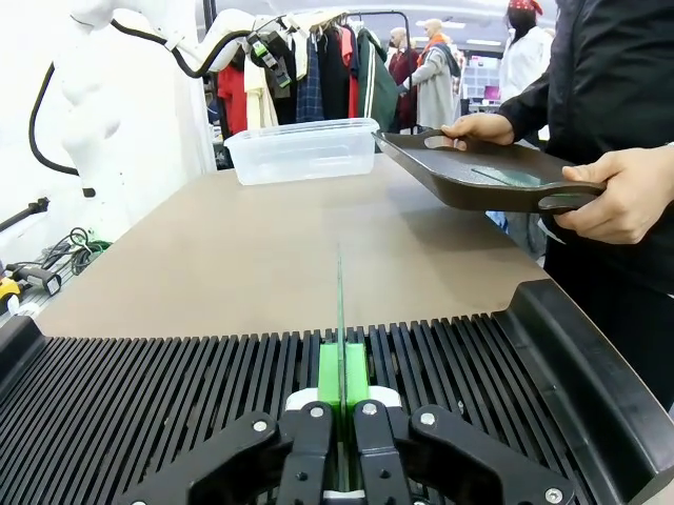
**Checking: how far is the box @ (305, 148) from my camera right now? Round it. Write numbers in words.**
Seventy-four centimetres

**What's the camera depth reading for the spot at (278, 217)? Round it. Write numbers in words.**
Fifty-seven centimetres

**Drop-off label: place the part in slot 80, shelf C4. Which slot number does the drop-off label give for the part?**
Slot 80

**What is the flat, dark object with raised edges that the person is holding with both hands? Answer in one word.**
Tray

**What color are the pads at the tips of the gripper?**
The gripper pads are bright green.

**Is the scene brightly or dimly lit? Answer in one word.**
Brightly

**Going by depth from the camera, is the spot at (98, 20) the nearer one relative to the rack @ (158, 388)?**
No

